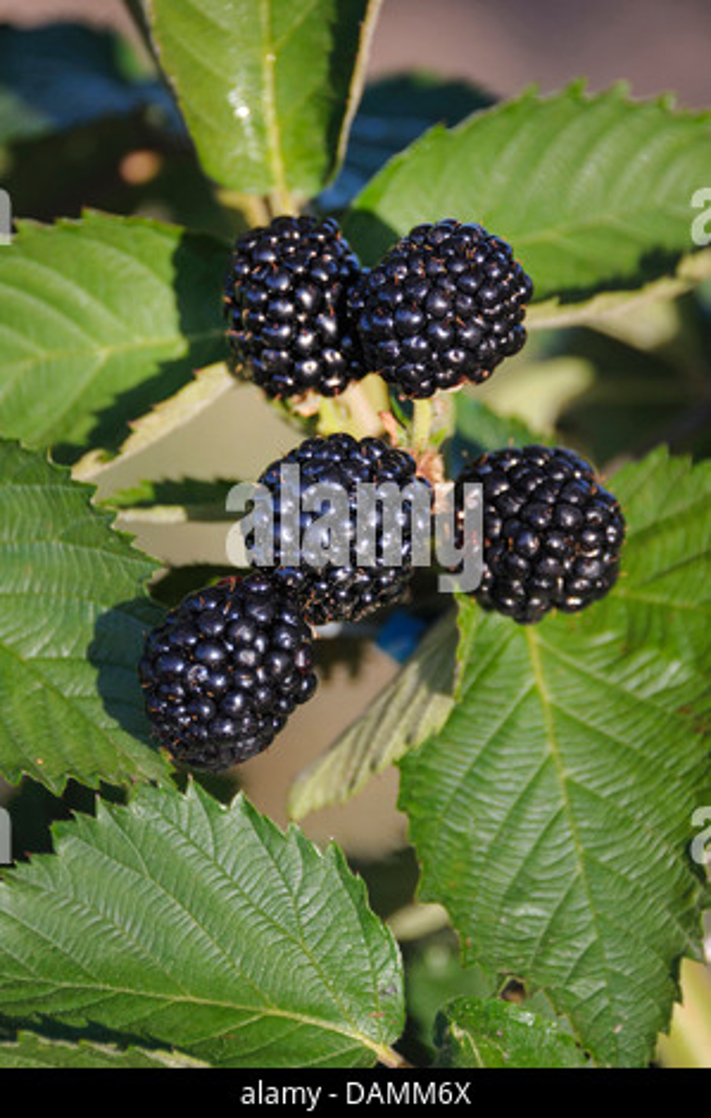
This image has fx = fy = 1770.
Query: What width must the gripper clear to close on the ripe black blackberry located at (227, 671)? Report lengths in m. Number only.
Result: 0.019
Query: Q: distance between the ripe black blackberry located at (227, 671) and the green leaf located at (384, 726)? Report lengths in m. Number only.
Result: 0.030
